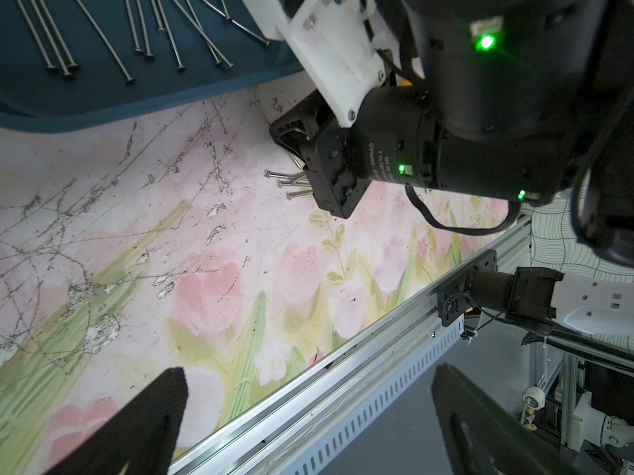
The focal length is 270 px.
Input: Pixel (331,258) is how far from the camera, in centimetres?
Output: 31.4 cm, roughly.
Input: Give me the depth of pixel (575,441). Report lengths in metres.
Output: It's about 1.064 m away.
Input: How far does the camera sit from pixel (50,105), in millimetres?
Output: Depth: 160 mm.
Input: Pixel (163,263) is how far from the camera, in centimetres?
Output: 21.1 cm, roughly.
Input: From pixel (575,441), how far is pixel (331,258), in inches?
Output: It's about 55.6 in.
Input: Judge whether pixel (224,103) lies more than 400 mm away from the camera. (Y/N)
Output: N
